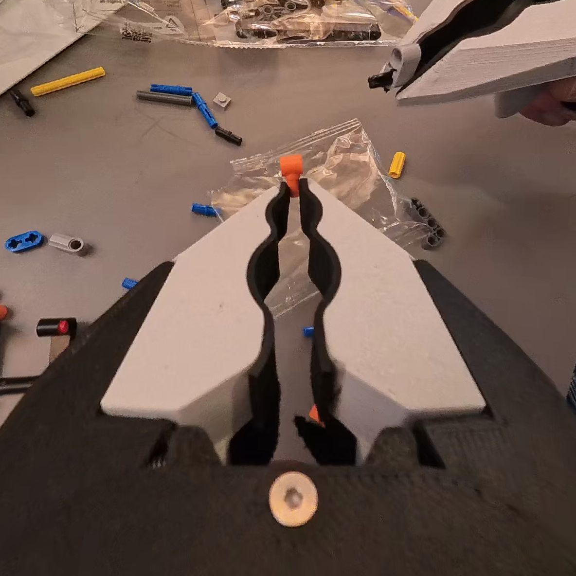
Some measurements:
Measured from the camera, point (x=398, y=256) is 9.6 centimetres away.
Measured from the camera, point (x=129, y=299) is 8.6 centimetres away.
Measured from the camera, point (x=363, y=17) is 25.5 centimetres away.
